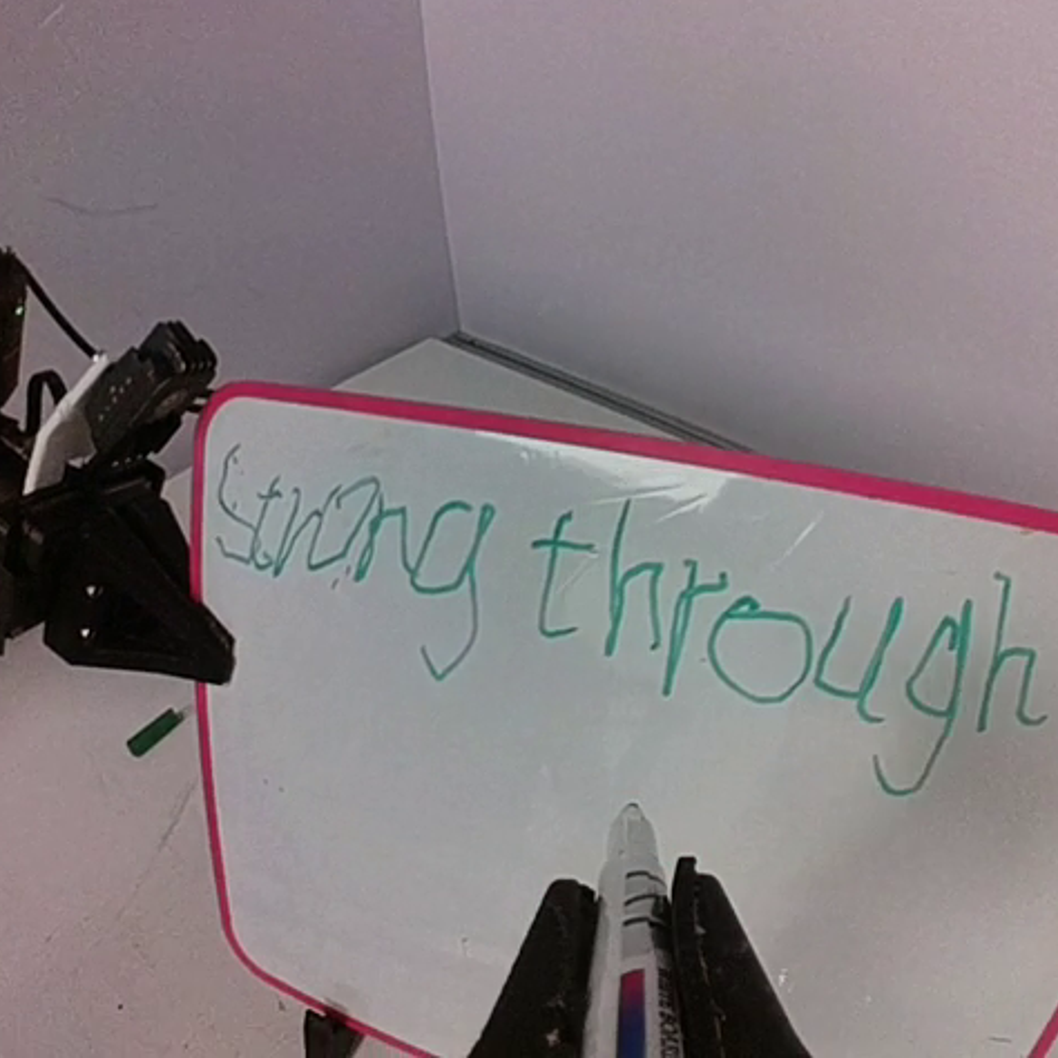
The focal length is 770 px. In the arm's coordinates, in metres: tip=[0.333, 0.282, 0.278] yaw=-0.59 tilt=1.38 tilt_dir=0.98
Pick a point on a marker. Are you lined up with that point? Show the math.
Marker: at (632, 1018)
Where the gripper would land if lowered straight down: (645, 910)
Gap right in the picture ≈ -0.001 m
Gap up in the picture ≈ -0.022 m
Picture right, in the arm's axes = (cos(yaw), sin(yaw)) = (cos(-0.59), sin(-0.59)) = (0.831, -0.556)
Picture up, in the arm's axes = (-sin(yaw), cos(yaw)) = (0.556, 0.831)
Move = gap right × picture right + gap up × picture up = -0.001 × (0.831, -0.556) + (-0.022) × (0.556, 0.831) = (-0.013, -0.018) m
New position = tip + move = (0.333, 0.282) + (-0.013, -0.018) = (0.320, 0.264) m
Length of the move = √((-0.013)² + (-0.018)²) = 0.022 m
Lined up (within 0.02 m)? 0.022 ≥ 0.02, so no
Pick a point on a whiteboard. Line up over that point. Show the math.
Whiteboard: at (909, 710)
Where the gripper would land if lowered straight down: (645, 910)
Gap right in the picture ≈ 0.076 m
Gap up in the picture ≈ 0.084 m
Picture right, in the arm's axes = (cos(yaw), sin(yaw)) = (cos(-0.59), sin(-0.59)) = (0.831, -0.556)
Picture up, in the arm's axes = (-sin(yaw), cos(yaw)) = (0.556, 0.831)
Move = gap right × picture right + gap up × picture up = 0.076 × (0.831, -0.556) + 0.084 × (0.556, 0.831) = (0.110, 0.028) m
New position = tip + move = (0.333, 0.282) + (0.110, 0.028) = (0.443, 0.310) m
Length of the move = √(0.110² + 0.028²) = 0.114 m
Lined up to begin with (within 0.02 m)? 0.114 ≥ 0.02, so no
